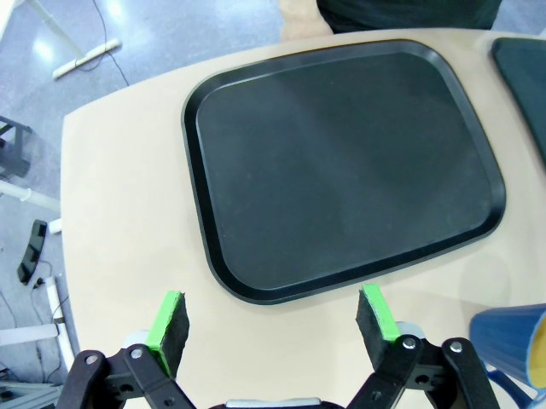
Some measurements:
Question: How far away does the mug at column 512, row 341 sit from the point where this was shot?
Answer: 18.9 centimeters

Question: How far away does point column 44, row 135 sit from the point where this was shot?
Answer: 140.8 centimeters

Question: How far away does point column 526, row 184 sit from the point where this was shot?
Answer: 30.3 centimeters

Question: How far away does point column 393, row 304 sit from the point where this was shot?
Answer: 28.6 centimeters

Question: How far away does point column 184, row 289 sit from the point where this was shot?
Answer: 30.2 centimeters

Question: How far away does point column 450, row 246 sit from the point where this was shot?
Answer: 28.3 centimeters

